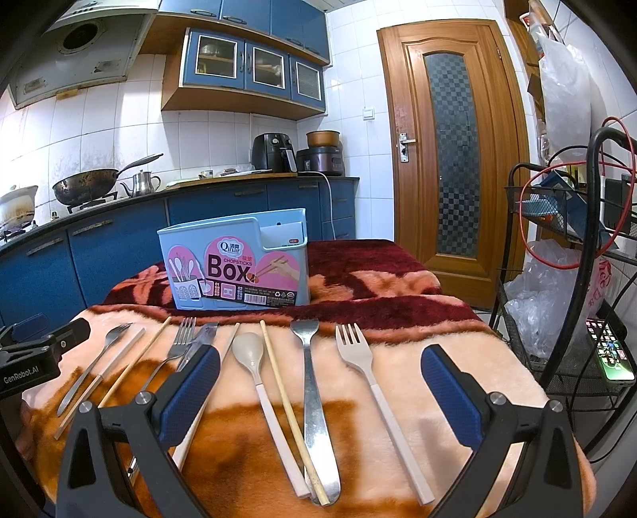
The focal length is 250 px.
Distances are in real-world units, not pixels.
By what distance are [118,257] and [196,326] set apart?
634mm

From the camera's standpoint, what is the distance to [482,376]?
14.4 centimetres

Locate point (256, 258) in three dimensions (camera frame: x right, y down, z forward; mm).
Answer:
(-68, -20, 262)

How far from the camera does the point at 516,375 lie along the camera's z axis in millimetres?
135

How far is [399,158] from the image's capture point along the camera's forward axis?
126.4 centimetres

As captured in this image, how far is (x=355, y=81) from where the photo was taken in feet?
4.21

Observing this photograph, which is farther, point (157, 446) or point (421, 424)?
point (421, 424)

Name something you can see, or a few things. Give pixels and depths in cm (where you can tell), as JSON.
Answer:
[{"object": "beige spoon", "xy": [259, 375], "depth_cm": 16.8}, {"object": "lit phone", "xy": [609, 351]}, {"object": "black wire rack", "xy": [583, 279]}, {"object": "wooden door", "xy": [454, 155], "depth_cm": 109.6}, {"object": "bamboo chopstick", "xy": [290, 410], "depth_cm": 13.6}, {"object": "beige fork", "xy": [370, 382], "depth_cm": 15.4}]

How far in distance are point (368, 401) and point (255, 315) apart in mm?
162

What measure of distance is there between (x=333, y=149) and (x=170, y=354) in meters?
1.53

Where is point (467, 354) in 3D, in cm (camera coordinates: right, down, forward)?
(12.4, 6.5, 17.0)

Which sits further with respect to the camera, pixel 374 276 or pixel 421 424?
pixel 374 276

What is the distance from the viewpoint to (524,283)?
303 mm

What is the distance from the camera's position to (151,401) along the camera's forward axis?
59 mm

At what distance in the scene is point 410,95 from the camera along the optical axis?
1.07 metres

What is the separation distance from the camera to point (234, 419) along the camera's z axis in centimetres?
13.2

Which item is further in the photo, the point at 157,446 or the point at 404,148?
the point at 404,148

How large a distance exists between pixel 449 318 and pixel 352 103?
1690mm
